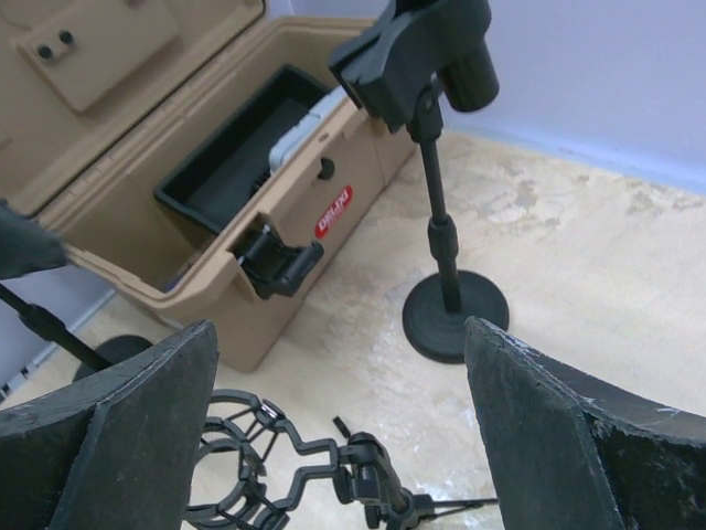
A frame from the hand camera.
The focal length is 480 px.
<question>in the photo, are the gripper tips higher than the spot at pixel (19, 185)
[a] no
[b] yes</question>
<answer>a</answer>
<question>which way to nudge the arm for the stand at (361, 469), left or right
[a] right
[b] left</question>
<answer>a</answer>
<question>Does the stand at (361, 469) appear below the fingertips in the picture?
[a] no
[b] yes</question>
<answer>b</answer>
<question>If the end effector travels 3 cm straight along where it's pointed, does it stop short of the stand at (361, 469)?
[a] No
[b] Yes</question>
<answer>a</answer>
